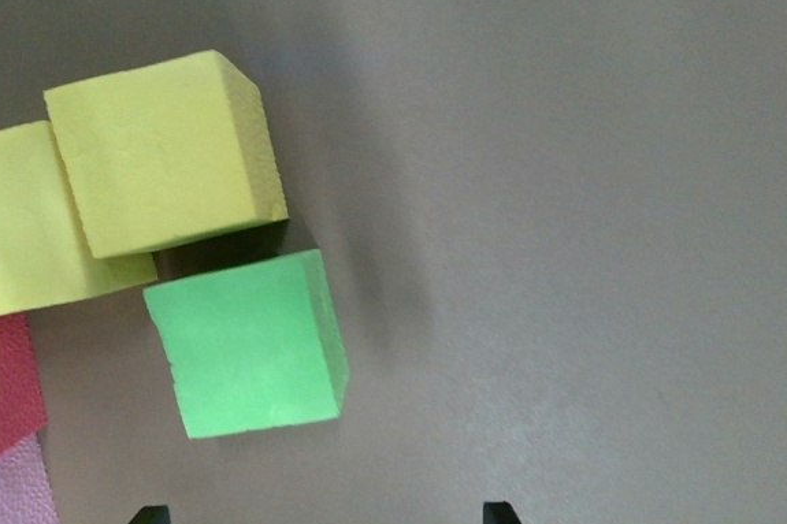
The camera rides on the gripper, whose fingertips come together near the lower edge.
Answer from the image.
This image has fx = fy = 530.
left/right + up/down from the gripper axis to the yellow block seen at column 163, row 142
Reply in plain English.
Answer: You'd move 5.8 cm to the left and 11.7 cm up.
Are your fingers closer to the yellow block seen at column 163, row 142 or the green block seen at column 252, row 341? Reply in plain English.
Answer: Closest is the green block.
